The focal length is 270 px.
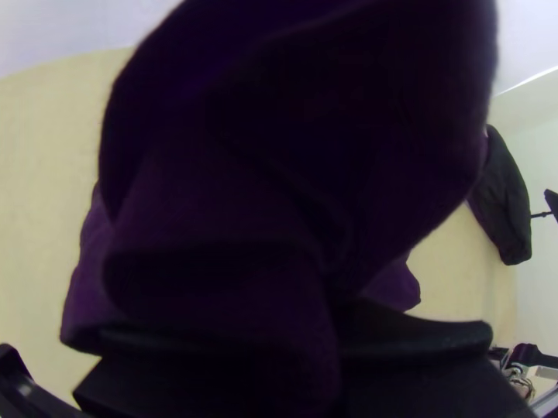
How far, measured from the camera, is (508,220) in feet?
1.377

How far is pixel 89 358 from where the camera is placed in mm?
183

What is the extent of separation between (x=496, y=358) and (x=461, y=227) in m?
0.369

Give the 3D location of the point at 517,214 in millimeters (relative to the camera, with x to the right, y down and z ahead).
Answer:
(514, 10, 408)

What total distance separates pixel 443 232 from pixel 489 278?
0.241 m

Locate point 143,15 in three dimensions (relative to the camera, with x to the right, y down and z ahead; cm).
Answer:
(-21.9, -30.5, 30.0)

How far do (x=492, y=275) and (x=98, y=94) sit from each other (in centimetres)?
80.9

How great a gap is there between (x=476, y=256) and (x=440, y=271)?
15.5 centimetres

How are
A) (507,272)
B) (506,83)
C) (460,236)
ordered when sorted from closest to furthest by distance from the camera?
(460,236), (507,272), (506,83)

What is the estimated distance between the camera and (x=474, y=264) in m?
0.443

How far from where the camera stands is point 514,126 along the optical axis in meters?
1.111

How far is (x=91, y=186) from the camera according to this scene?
0.217m

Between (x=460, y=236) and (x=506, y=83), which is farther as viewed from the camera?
(x=506, y=83)

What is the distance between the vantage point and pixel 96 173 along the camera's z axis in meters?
0.220

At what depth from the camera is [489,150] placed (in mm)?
395

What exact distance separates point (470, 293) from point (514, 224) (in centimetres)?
18.7

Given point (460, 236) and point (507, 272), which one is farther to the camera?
point (507, 272)

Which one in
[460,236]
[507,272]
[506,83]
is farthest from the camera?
[506,83]

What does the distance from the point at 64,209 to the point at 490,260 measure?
2.546 ft

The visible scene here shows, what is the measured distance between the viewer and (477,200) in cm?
42.5

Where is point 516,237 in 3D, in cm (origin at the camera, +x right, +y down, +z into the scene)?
(53.6, 6.2, 42.6)

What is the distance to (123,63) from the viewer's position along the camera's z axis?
24.5 centimetres
